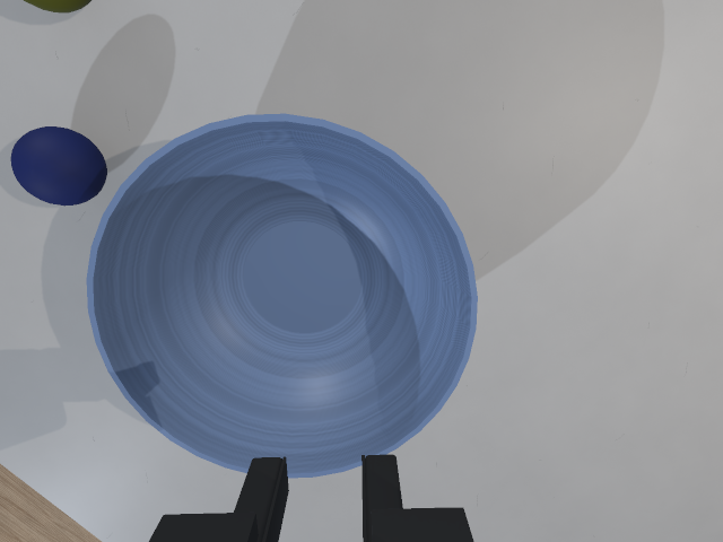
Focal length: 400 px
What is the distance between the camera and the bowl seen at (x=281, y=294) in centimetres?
26.3 cm.
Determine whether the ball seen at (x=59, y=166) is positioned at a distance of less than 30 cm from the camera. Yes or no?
Yes.
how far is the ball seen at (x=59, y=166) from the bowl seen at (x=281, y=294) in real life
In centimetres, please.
13.7 cm.
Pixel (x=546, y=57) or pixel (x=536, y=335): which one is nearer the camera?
Pixel (x=546, y=57).
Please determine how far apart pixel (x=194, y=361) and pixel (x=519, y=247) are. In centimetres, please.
21.8 cm.
